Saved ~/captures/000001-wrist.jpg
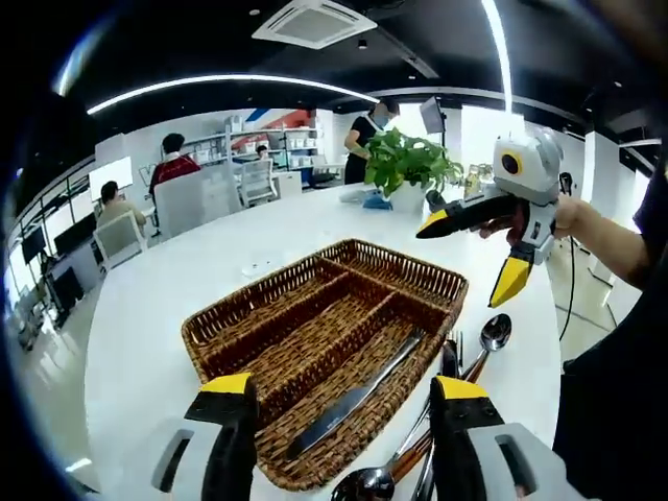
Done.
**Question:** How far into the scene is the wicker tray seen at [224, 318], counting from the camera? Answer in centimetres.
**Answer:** 28.3 cm

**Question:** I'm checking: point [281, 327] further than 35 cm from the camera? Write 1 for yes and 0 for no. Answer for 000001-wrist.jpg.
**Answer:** 0

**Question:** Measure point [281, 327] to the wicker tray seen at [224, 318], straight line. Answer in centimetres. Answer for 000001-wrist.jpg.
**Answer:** 9.4 cm

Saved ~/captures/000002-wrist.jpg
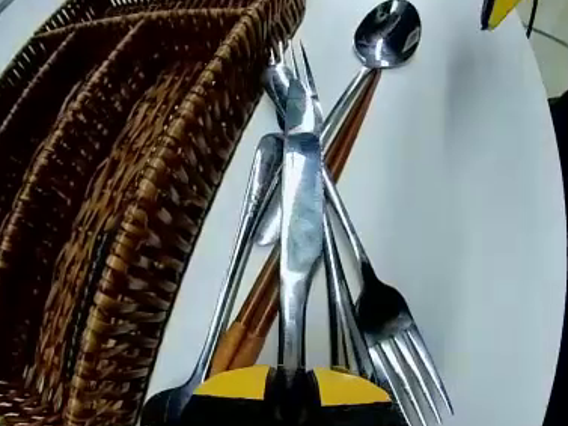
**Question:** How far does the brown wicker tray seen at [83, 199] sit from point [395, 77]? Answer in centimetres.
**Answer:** 21.2 cm

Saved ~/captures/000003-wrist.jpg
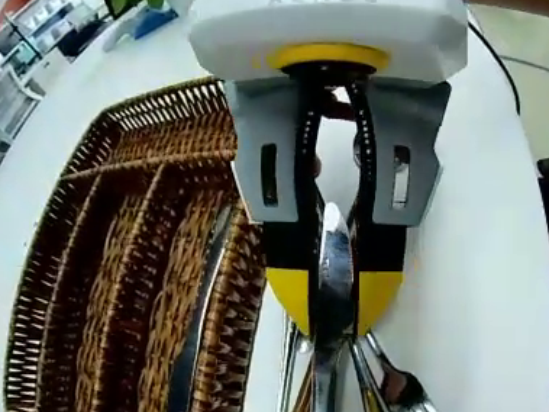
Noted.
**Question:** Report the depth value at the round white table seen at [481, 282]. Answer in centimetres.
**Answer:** 15.8 cm

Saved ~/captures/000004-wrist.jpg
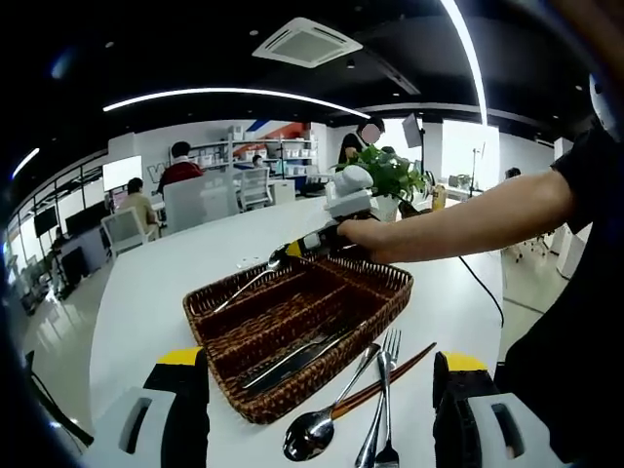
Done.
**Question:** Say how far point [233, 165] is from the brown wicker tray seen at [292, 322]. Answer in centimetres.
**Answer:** 428.4 cm

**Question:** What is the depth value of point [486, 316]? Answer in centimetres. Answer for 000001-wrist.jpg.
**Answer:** 30.0 cm

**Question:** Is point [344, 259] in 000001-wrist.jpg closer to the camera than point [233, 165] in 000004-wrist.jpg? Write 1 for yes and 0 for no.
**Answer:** 1

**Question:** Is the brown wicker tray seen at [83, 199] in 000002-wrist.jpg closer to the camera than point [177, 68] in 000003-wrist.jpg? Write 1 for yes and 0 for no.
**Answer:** 1

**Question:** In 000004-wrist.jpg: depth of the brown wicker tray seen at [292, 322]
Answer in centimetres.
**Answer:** 27.7 cm

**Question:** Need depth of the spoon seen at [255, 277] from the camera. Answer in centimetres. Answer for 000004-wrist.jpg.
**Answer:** 39.8 cm

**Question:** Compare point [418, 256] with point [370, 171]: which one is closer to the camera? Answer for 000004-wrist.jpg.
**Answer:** Point [418, 256]

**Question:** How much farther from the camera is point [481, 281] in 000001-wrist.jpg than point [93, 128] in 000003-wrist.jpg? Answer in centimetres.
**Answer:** 6.6 cm

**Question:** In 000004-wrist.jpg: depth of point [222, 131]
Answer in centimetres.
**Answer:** 351.5 cm

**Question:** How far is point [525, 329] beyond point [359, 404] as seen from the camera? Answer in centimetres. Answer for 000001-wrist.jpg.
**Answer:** 6.5 cm

